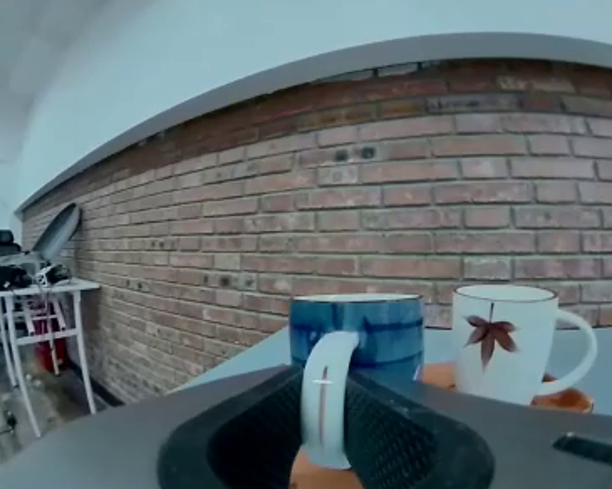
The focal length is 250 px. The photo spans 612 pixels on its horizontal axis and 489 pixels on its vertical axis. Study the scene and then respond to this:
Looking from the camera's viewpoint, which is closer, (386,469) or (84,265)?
(386,469)

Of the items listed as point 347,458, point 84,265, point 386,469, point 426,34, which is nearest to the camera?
point 386,469

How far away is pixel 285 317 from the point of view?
693mm

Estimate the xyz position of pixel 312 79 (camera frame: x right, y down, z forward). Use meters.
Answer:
(0.016, -0.456, 0.628)

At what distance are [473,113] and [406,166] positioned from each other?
0.220 metres

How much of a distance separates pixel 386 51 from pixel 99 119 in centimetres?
131.8

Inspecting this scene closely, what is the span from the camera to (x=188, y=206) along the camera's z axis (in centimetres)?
86.4

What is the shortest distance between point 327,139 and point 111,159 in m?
1.214

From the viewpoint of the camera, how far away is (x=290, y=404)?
0.090m

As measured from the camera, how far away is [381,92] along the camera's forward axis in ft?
1.968

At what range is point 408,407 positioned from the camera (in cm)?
6.7

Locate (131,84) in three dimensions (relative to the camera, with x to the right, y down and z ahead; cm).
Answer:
(-76.3, -69.9, 88.0)

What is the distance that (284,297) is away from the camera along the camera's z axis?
0.697m

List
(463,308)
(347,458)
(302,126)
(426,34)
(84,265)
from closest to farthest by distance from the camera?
(347,458) < (463,308) < (426,34) < (302,126) < (84,265)

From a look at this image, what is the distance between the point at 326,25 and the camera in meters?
0.522

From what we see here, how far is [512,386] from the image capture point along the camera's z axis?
12.7 cm

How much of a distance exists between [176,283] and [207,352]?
27.5 centimetres

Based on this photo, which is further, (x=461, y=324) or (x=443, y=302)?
(x=443, y=302)

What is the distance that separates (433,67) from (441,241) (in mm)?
460

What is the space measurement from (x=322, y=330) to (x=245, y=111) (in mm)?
842

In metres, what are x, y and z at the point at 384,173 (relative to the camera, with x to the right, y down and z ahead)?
(0.193, -0.176, 0.596)

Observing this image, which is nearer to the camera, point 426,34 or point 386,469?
point 386,469

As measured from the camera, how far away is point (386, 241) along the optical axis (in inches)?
23.22
